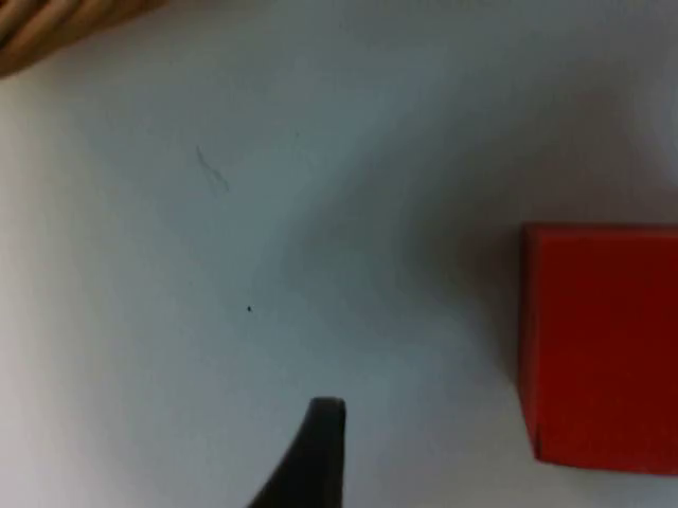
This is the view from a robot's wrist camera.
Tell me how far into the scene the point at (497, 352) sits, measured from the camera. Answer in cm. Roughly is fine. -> Roughly 19 centimetres.
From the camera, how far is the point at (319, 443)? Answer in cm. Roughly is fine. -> Roughly 10 centimetres.
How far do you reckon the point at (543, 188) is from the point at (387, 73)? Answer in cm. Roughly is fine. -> Roughly 6 centimetres.
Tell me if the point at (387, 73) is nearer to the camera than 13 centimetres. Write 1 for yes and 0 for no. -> 0
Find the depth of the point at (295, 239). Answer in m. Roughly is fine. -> Roughly 0.20 metres.
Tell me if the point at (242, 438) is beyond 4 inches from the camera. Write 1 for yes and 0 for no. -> 1
